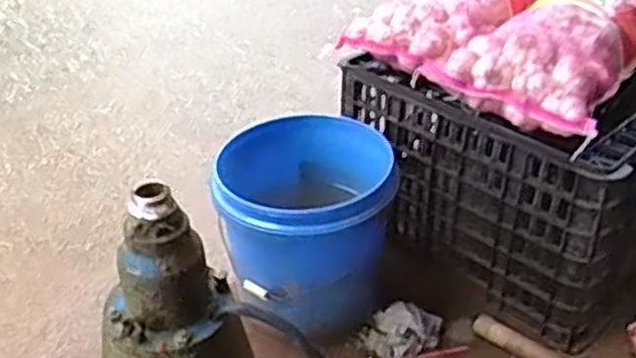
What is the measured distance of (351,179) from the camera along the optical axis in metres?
1.253

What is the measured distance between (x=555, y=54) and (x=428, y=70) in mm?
177

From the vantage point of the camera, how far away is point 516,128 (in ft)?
3.394

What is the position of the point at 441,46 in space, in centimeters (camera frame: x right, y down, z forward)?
(18.2, -19.8, 109.5)

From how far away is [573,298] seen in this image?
1.069 meters

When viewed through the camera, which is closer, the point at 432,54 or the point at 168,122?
the point at 432,54

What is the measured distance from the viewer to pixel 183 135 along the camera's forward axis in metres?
2.043

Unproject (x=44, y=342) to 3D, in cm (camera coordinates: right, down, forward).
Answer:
(-53.5, 32.0, 137.7)

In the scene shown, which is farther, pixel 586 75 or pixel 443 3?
pixel 443 3

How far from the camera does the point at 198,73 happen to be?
2.389 metres

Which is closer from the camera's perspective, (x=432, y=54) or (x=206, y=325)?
(x=206, y=325)

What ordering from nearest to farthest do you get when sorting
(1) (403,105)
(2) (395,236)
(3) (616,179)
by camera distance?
(3) (616,179) → (1) (403,105) → (2) (395,236)

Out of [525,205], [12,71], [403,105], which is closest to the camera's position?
[525,205]

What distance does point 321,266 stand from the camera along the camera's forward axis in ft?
3.342

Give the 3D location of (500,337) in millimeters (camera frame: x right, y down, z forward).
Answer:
(275, 240, 1122)

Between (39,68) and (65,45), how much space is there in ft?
0.745

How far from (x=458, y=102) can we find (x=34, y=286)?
98.8 cm

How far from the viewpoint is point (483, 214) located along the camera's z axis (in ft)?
3.685

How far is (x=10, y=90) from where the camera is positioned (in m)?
2.284

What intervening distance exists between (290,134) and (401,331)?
1.149 ft

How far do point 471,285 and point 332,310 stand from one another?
256 millimetres

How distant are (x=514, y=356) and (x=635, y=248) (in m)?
0.271

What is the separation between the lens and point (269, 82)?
2.310m
